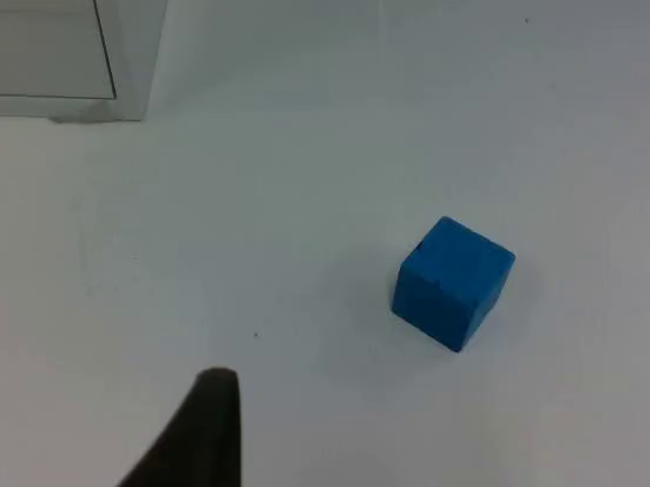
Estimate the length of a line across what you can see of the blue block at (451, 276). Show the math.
Actual span ≈ 6.8 cm
Opposite edges: (419, 328), (479, 234)
Span in the image = √((479 − 419)² + (328 − 234)²) = 112 px
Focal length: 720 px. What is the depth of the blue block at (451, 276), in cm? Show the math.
Distance = focal length × actual span ÷ span in the image = 720 × 6.8 ÷ 112 = 43.7 cm
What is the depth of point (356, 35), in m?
0.64
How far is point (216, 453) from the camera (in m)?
0.09
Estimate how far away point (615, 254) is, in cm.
48.3
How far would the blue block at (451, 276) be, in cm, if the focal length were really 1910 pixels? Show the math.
Distance = focal length × actual span ÷ span in the image = 1910 × 6.8 ÷ 112 = 116.0 cm
